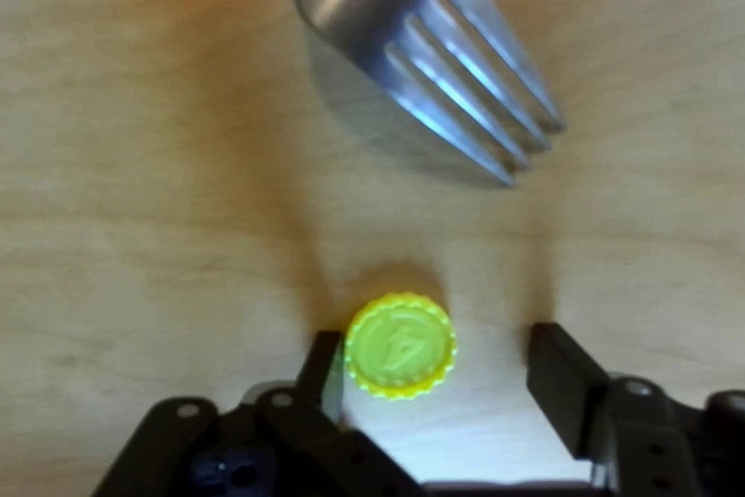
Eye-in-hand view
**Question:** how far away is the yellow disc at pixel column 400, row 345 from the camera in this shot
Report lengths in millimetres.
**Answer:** Approximately 158 mm

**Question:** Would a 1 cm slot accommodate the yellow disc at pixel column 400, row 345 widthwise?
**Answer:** Nope

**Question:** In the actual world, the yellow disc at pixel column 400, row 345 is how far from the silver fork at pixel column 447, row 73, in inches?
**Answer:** Approximately 2.8 in

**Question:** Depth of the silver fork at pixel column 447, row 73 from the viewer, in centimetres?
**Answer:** Approximately 12.4 cm

